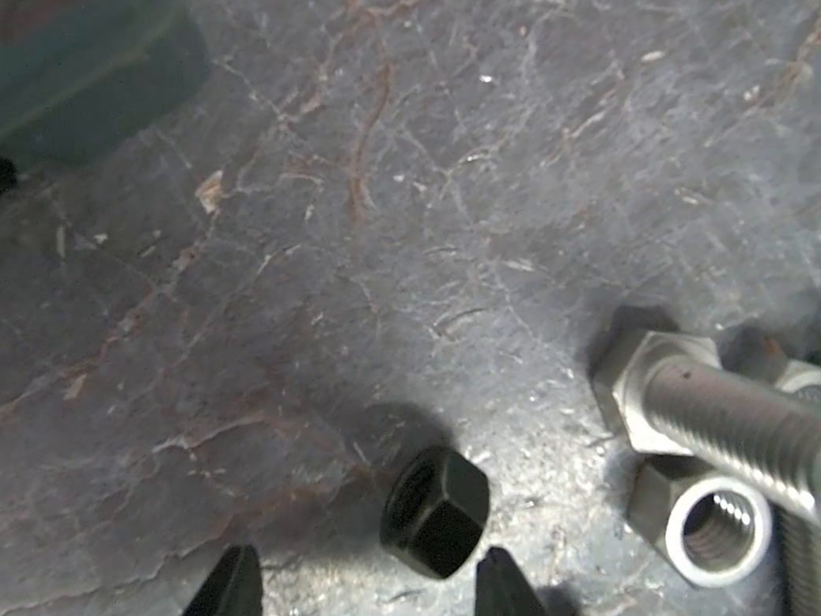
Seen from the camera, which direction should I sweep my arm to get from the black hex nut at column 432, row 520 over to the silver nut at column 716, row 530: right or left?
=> right
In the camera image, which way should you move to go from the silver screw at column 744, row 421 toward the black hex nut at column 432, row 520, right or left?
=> left
